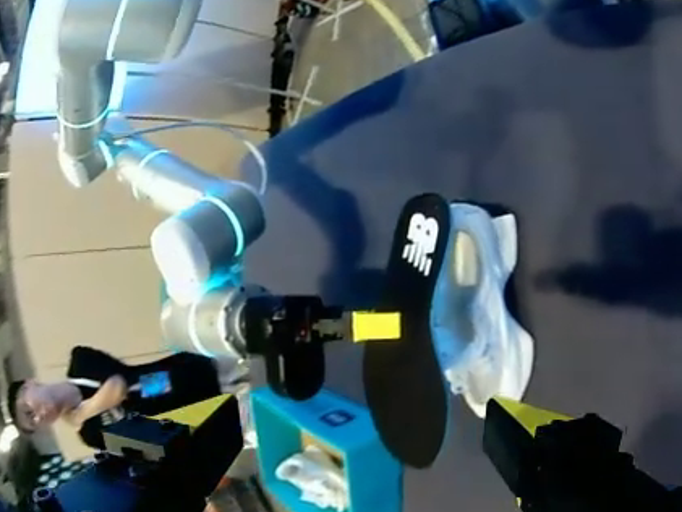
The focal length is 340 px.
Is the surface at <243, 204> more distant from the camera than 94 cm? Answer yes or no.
No

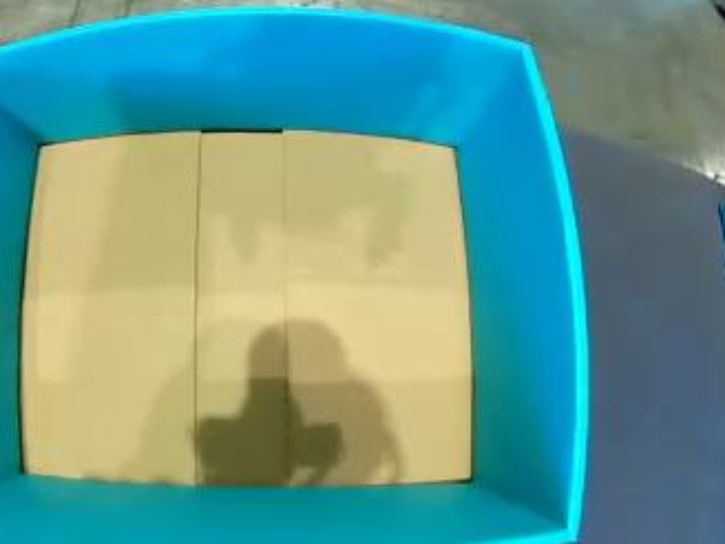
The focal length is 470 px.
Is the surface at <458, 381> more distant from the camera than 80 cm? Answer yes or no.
No

